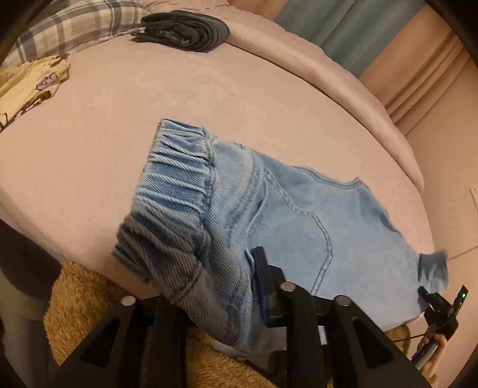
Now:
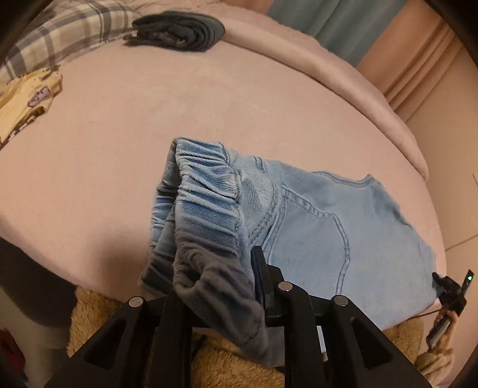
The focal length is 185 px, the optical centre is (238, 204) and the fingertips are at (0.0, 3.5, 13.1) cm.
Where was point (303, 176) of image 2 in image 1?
[283, 170]
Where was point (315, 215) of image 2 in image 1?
[293, 211]
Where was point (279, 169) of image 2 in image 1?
[258, 158]
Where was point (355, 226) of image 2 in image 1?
[337, 225]
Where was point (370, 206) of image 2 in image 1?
[356, 209]
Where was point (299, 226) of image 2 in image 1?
[277, 218]
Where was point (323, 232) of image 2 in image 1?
[302, 226]
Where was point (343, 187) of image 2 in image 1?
[325, 187]
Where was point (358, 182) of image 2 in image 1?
[345, 184]
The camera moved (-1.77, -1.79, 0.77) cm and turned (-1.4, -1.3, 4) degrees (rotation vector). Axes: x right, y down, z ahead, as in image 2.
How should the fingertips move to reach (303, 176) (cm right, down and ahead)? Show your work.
Same point in image 1: (283, 170)
Lens distortion: too large to triangulate
Depth ~ 17.1 cm
Right of the camera ~ 6.3 cm
Down from the camera ~ -2.8 cm
From the fingertips = (right, down, depth) - fingertips = (6.3, -2.8, 17.1) - (0.0, 3.5, 13.1) = (6.3, -6.3, 4.0) cm
Between the fingers? no
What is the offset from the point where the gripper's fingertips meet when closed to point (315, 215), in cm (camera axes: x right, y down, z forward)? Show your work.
Same point in image 1: (293, 211)
Lens distortion: too large to triangulate
Depth ~ 16.9 cm
Right of the camera ~ 7.5 cm
Down from the camera ~ 1.1 cm
From the fingertips = (right, down, depth) - fingertips = (7.5, 1.1, 16.9) - (0.0, 3.5, 13.1) = (7.5, -2.4, 3.8) cm
Between the fingers? no
